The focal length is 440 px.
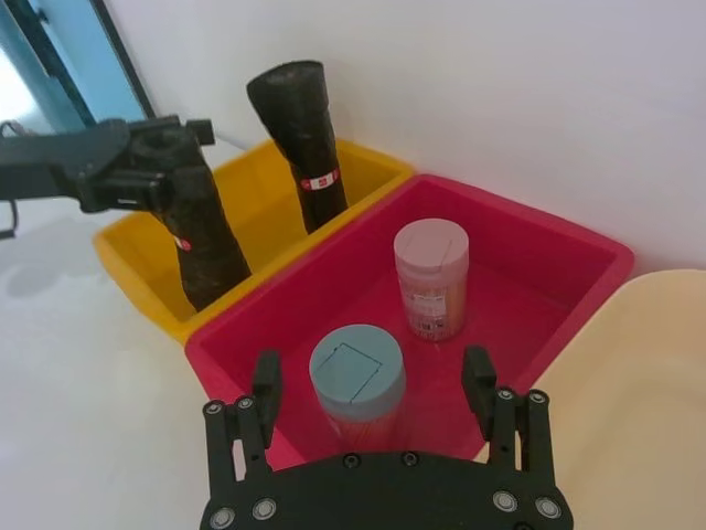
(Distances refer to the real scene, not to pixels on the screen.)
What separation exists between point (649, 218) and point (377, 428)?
20.8 cm

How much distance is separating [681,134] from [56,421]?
46.1 centimetres

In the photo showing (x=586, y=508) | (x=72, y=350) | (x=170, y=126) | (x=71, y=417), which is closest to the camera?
(x=586, y=508)

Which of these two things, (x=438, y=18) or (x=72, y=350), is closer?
(x=438, y=18)

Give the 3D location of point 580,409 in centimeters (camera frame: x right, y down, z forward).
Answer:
(13.9, 8.9, 26.4)

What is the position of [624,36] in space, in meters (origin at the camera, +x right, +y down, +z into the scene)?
(0.140, -0.118, 0.223)

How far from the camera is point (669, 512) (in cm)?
22.7

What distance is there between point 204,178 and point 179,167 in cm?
1.8

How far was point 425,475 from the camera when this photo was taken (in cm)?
10.6

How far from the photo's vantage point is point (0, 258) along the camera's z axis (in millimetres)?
488

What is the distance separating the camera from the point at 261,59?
47.1 cm

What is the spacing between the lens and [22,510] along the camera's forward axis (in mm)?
291

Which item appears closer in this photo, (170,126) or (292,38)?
(170,126)

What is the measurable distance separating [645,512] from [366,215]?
252 mm

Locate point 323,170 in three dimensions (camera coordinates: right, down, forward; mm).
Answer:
(-26, -80, 369)

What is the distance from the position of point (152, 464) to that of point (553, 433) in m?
0.263

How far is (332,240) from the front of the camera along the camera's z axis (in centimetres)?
32.6

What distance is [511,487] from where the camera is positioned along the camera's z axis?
0.102 metres

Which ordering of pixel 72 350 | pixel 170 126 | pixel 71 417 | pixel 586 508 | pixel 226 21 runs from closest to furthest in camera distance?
pixel 586 508 < pixel 170 126 < pixel 71 417 < pixel 72 350 < pixel 226 21

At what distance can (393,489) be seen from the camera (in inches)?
4.04

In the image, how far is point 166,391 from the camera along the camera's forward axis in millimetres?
334

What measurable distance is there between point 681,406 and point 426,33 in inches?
11.64

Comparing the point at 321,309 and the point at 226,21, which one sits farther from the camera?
the point at 226,21
